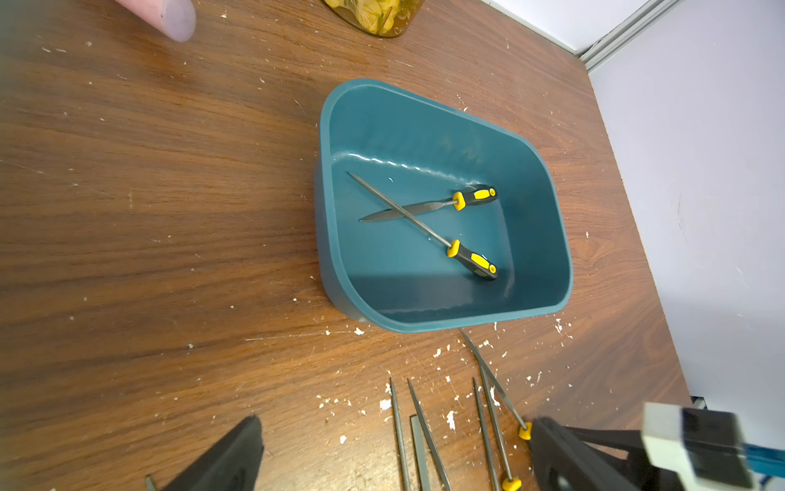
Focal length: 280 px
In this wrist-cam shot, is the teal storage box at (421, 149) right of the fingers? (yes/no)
yes

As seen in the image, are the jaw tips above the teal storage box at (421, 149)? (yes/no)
No.

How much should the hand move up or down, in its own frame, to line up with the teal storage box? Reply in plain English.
The up/down move of the end effector in its own frame that lines it up with the teal storage box is 2.5 inches up.

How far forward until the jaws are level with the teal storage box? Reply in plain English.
The axial distance from the jaws to the teal storage box is 8.5 inches.

